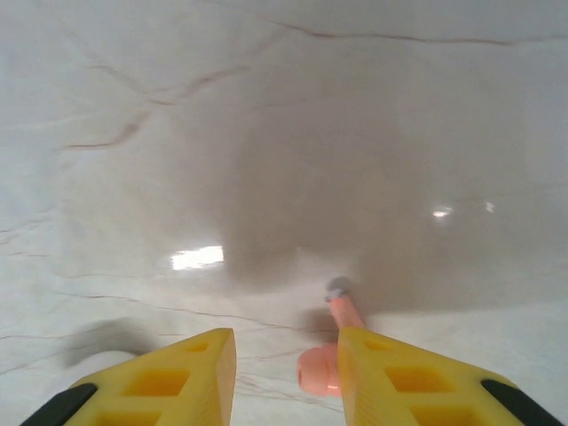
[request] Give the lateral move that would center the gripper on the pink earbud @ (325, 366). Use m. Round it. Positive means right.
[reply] +0.01
